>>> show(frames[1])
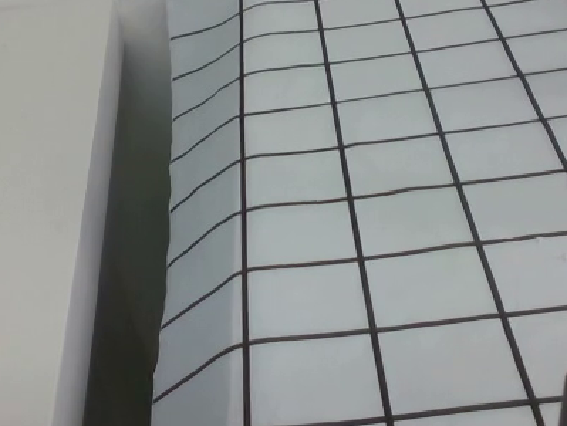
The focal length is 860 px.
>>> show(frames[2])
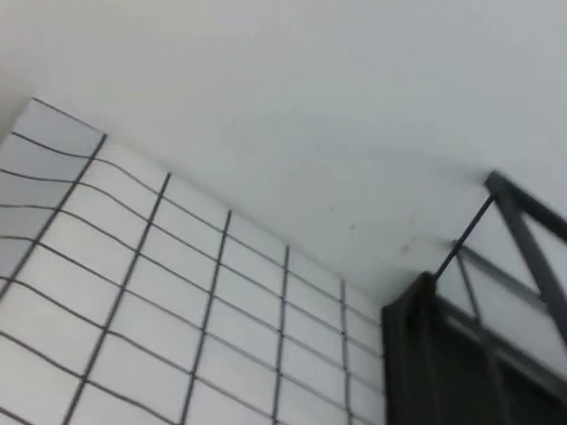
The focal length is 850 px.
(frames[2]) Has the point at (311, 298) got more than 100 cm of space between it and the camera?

No.

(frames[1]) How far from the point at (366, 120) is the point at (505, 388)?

~15.7 cm.

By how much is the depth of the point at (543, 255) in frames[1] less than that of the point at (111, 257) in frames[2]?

9.7 cm.

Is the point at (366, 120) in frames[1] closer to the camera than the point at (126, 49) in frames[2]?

Yes.

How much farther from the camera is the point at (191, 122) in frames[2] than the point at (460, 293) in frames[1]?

19.3 cm.

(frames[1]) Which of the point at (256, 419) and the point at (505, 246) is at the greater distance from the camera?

The point at (505, 246).

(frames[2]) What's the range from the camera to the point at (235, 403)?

~41.0 cm.

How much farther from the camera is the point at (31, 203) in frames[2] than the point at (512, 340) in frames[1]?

11.7 cm.

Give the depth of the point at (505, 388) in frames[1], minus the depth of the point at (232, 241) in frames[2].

-23.0 cm.

